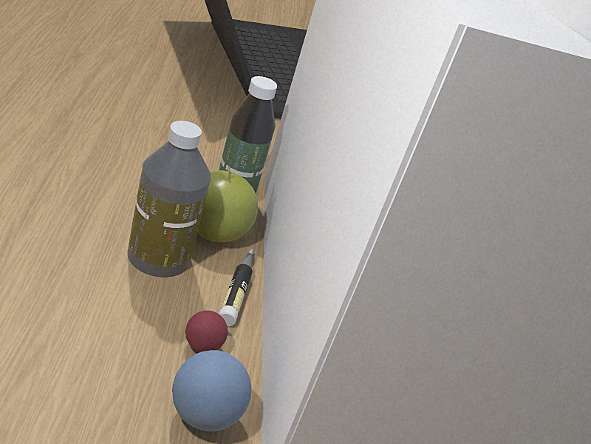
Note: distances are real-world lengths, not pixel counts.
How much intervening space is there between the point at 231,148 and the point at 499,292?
46.0cm

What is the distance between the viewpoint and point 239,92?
3.765 ft

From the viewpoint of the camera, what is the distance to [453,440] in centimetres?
54.4

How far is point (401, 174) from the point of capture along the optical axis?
0.407m

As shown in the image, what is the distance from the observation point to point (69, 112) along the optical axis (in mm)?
969

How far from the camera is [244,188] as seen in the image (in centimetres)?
80.6

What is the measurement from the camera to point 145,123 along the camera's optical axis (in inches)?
39.29

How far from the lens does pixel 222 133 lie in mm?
1033

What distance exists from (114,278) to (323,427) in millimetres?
309

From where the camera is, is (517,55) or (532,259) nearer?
(517,55)

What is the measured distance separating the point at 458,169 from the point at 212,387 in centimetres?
29.1

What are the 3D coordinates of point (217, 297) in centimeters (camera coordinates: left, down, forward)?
(8.1, 7.8, 76.3)

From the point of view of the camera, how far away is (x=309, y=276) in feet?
1.891

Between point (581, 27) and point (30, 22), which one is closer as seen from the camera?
point (581, 27)

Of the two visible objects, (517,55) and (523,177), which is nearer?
(517,55)

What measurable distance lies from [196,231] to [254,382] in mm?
170

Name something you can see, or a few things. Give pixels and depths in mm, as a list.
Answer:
- marker [237,291]: 751 mm

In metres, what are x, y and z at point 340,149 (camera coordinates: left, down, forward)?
(-0.034, -0.056, 0.559)
